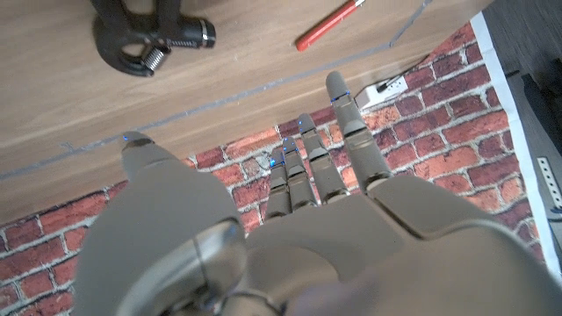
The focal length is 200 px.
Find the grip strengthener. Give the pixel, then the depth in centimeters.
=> column 144, row 35, 17.3 cm
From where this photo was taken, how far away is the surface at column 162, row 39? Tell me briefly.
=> Around 18.2 cm.
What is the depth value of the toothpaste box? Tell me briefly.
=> I don't see any toothpaste box in this image.
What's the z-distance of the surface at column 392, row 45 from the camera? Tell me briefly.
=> I'd estimate 42.5 cm.
